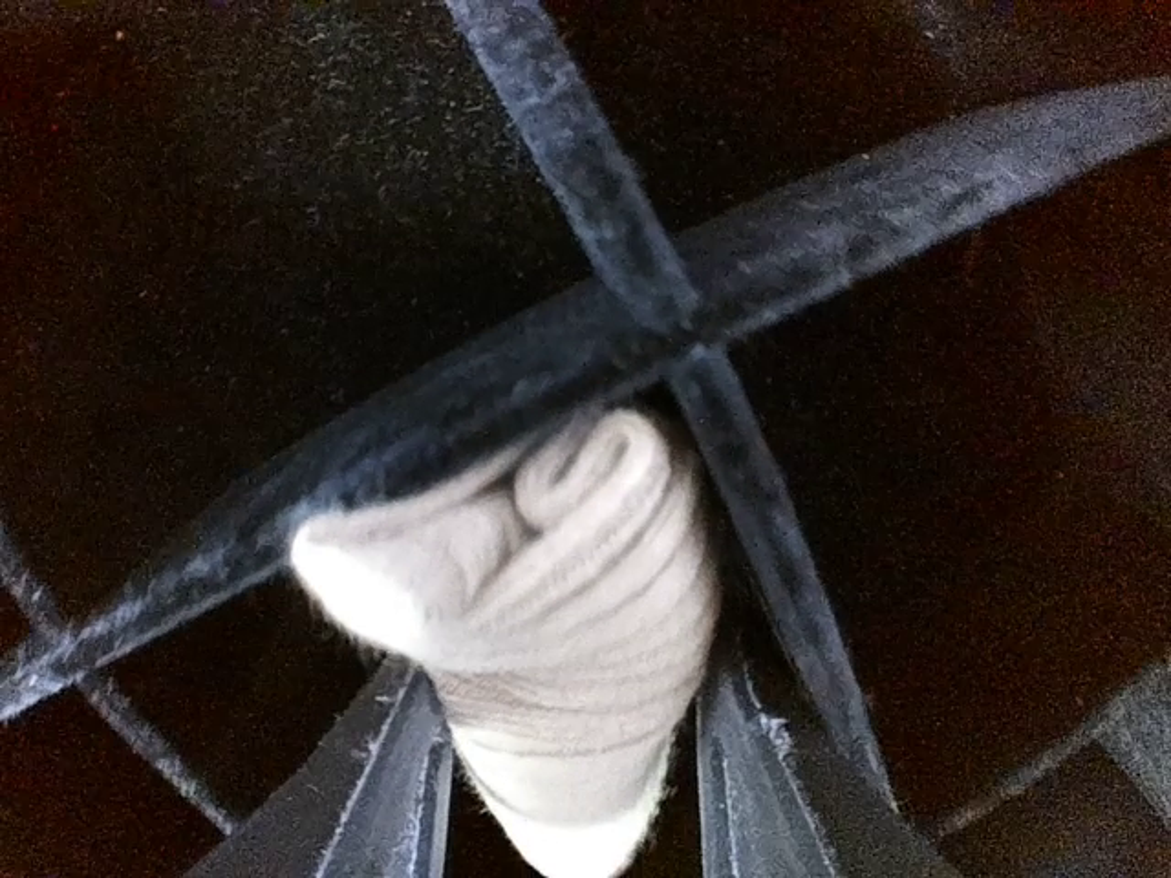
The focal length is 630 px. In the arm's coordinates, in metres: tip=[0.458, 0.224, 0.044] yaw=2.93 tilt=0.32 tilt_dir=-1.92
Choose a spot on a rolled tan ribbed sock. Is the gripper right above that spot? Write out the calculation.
Rolled tan ribbed sock: pixel (549, 604)
Spot straight below the gripper: (571, 756)
Offset right in the picture: about -0.004 m
Offset up in the picture: about 0.040 m
Picture right, in the arm's axes = (cos(yaw), sin(yaw)) = (cos(2.93), sin(2.93)) = (-0.978, 0.210)
Picture up, in the arm's axes = (-sin(yaw), cos(yaw)) = (-0.210, -0.978)
Move = offset right * picture right + offset up * picture up = -0.004 * (-0.978, 0.210) + 0.040 * (-0.210, -0.978) = (-0.004, -0.040) m
Goal = tip + move = (0.458, 0.224) + (-0.004, -0.040) = (0.454, 0.184) m
Distance to move = sqrt((-0.004)^2 + (-0.040)^2) = 0.040 m
Lined up (within 0.02 m)? 0.040 >= 0.02, so no
